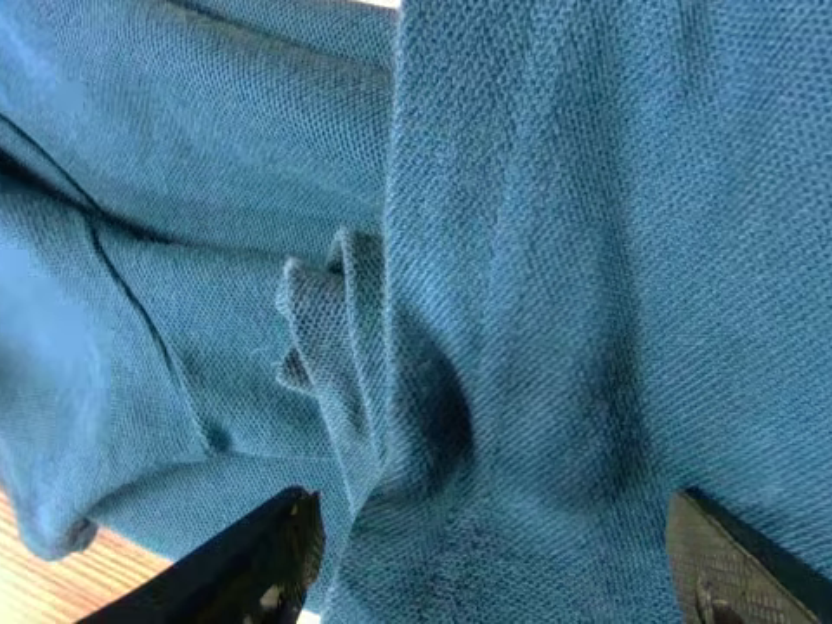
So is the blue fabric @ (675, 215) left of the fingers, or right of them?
Looks like right.
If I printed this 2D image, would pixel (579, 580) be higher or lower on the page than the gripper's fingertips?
Pixel (579, 580) is lower in the 2D image.
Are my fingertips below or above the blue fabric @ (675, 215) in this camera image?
In the camera image, the fingertips are below the blue fabric @ (675, 215).
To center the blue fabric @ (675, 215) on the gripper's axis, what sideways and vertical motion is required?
Shift 2.7 cm to the right and 4.9 cm up.
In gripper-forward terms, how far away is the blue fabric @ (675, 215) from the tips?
1 centimetre or so.
